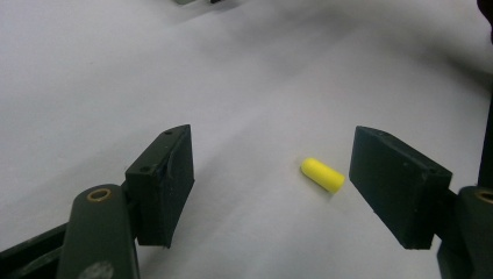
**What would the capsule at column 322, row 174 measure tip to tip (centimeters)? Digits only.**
2.6

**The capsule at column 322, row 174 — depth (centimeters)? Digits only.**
14.6

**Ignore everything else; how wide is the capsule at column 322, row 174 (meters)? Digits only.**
0.012

